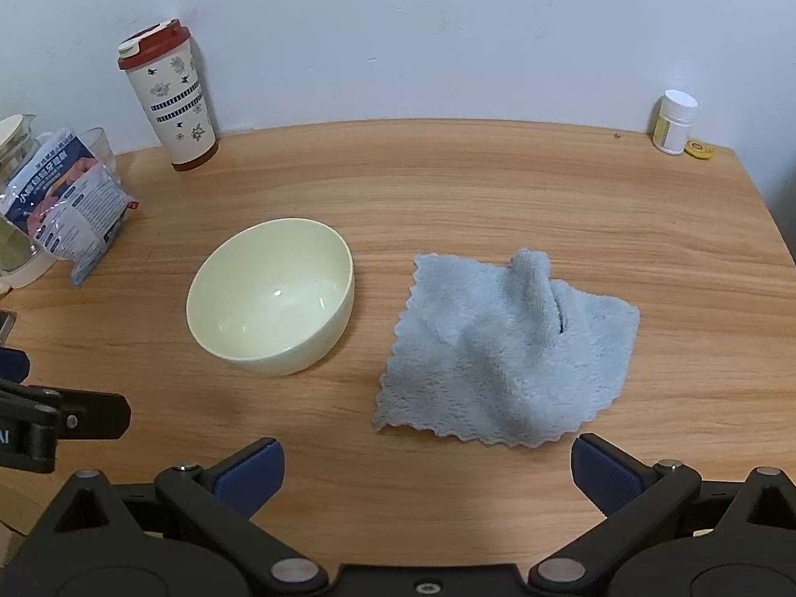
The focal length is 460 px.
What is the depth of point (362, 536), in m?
0.248
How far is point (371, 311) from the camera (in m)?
0.339
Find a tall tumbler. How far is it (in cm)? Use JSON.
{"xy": [156, 59], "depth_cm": 34.9}
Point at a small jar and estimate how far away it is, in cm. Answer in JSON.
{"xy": [678, 109], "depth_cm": 38.0}
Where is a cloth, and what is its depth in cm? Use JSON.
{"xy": [506, 355], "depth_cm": 27.3}
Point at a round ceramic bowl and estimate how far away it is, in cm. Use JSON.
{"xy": [270, 300], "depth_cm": 31.9}
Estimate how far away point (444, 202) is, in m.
0.402
